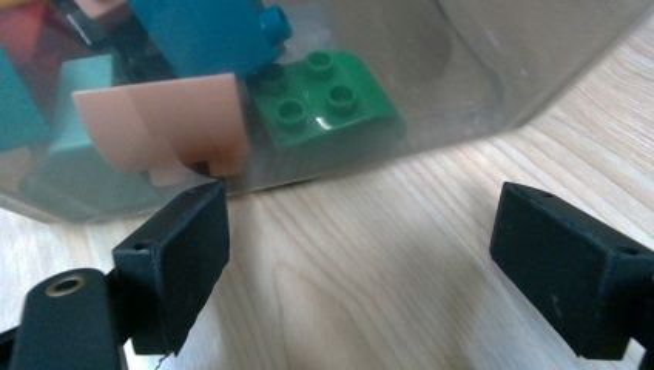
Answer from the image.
> Estimate the camera's range to the point at [289, 313]. (Unit: m)
0.096 m
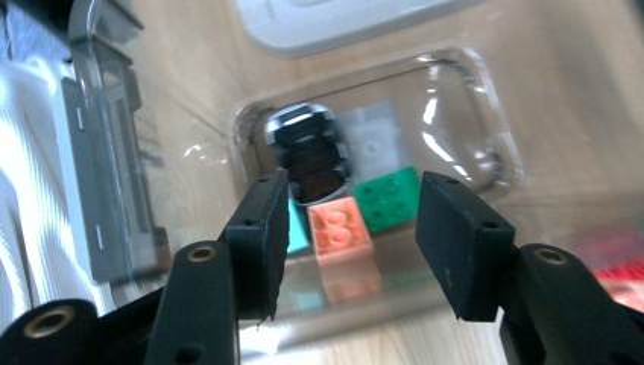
> Estimate the camera's range to the box at [486, 143]. (Unit: m)
0.239 m
